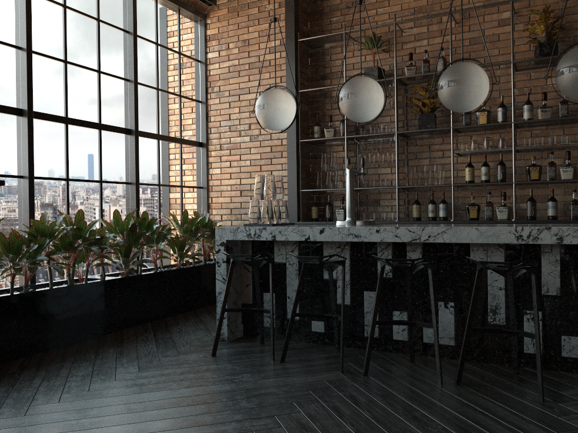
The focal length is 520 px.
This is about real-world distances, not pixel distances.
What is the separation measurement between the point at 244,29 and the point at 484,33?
2725 millimetres

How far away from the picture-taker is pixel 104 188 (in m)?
5.15

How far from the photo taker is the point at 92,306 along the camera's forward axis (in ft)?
14.0

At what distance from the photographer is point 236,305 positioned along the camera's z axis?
418 cm

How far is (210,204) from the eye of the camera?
21.4ft

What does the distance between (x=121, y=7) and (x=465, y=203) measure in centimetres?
411

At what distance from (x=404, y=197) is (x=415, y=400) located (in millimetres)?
3202

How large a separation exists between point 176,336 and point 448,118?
3.55 meters

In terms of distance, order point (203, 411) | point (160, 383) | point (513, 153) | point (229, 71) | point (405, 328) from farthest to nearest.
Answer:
point (229, 71), point (513, 153), point (405, 328), point (160, 383), point (203, 411)

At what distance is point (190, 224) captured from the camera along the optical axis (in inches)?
216

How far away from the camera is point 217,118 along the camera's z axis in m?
6.43

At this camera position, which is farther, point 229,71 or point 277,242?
point 229,71

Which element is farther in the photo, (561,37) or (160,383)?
(561,37)

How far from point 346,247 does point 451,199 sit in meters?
2.20

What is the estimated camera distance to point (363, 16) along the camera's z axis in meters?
5.97

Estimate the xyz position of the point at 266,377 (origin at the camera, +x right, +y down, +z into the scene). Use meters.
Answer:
(-0.14, 0.98, 3.18)

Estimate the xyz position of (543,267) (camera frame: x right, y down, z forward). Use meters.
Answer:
(1.58, 0.32, 3.22)

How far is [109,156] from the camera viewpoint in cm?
520

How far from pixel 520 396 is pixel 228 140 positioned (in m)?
4.50

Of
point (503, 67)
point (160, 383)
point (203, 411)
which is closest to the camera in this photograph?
point (203, 411)

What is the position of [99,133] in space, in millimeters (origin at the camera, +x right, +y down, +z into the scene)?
(-1844, -813, 5080)

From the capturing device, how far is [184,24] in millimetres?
6258
